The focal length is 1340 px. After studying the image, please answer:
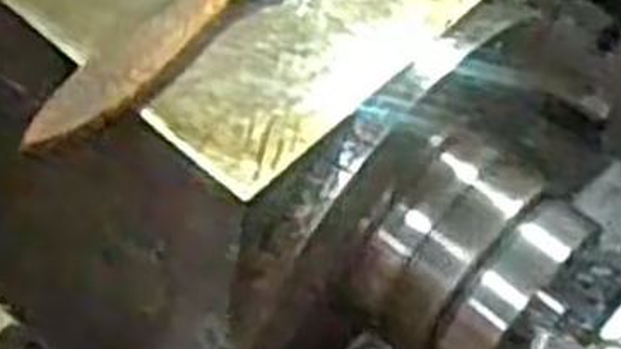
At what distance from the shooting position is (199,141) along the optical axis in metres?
0.359

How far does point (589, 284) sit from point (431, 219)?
137 millimetres

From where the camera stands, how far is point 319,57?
38.0cm

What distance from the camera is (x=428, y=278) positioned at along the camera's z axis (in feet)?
1.335

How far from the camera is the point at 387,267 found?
0.414 meters

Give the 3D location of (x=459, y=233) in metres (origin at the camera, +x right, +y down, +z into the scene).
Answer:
(0.045, 0.018, 0.406)

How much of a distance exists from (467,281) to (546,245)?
0.026 metres

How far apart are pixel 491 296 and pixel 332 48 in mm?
89

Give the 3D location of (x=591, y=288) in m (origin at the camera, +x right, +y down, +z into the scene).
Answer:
(0.107, 0.043, 0.521)

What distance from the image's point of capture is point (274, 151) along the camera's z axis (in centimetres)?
35.8

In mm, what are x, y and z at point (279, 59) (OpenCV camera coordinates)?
(-9, -33, 378)

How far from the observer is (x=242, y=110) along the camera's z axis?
14.47 inches

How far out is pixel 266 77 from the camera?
0.375m

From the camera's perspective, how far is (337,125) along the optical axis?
37.0cm

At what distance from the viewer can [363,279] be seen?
420mm

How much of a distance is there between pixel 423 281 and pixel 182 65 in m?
0.101
